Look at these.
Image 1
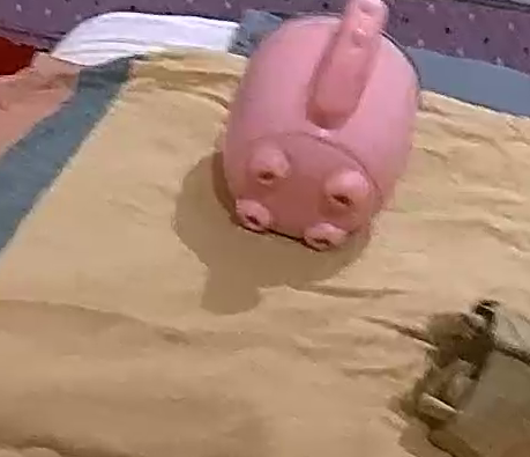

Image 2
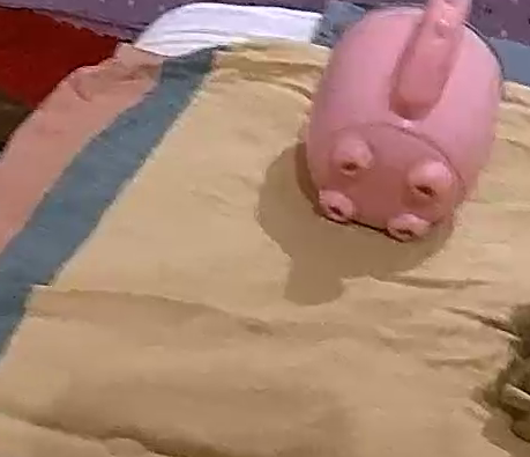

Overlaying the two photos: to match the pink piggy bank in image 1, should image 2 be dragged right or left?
left
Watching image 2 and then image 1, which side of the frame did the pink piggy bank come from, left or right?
right
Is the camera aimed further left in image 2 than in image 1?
yes
